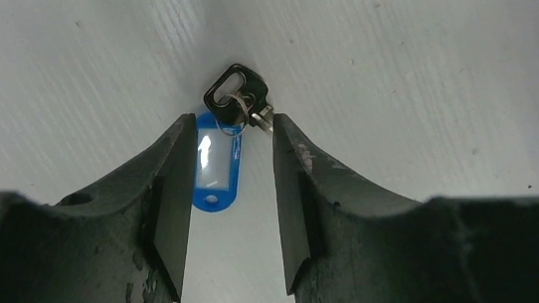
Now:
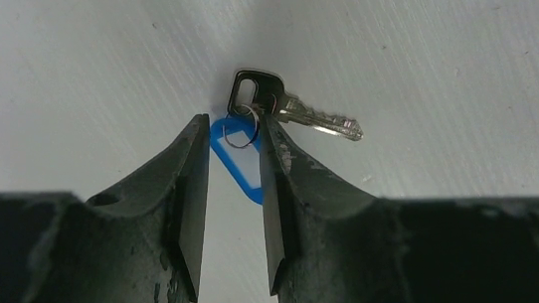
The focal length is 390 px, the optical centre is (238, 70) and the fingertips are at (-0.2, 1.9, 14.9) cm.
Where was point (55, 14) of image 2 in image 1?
out of view
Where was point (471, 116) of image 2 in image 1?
[366, 102]
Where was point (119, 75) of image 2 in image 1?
[38, 78]
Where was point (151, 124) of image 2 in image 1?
[71, 130]
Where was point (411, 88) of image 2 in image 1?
[315, 78]
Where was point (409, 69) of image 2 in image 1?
[313, 60]
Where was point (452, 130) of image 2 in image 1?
[352, 116]
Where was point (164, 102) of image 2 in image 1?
[86, 105]
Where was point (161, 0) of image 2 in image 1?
out of view
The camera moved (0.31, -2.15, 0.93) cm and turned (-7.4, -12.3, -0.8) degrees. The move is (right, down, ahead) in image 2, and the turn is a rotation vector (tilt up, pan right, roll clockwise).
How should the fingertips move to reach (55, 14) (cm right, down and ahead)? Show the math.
Match in image 1: out of view, so can't triangulate
Depth by eye ≈ 15.9 cm
Right of the camera = (x - centre x) * depth / focal length = (55 - 238) * 15.9 / 390 = -7.5 cm
Down from the camera = (y - centre y) * depth / focal length = (14 - 70) * 15.9 / 390 = -2.3 cm
Offset = (right, down, depth) - fingertips = (-7.5, -2.3, 15.9) - (-0.2, 1.9, 14.9) = (-7.3, -4.2, 1.0) cm
Between the fingers? no
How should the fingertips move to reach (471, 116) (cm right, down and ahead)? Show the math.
Match in image 1: (366, 102)
Lens distortion: small
Without the rotation = (366, 102) rotated by (7.4, 12.3, 0.8) degrees = (467, 55)
Parallax in y = 55 - 116 = -61 px
Pixels from centre = 55 - 70 = -15 px
Depth = (focal length * move down - pixels from centre * move ahead) / parallax = (390 * (-2.15) - (-15) * 0.93) / (-61) = (-838.5 - (-13.95)) / (-61) = -824.55 / (-61) = 13.5 cm
Right of the camera = (x - centre x) * depth / focal length = (471 - 238) * 13.5 / 390 = 8.1 cm
Down from the camera = (y - centre y) * depth / focal length = (116 - 70) * 13.5 / 390 = 1.6 cm
Offset = (right, down, depth) - fingertips = (8.1, 1.6, 13.5) - (-0.2, 1.9, 14.9) = (8.3, -0.3, -1.4) cm
Between the fingers? no
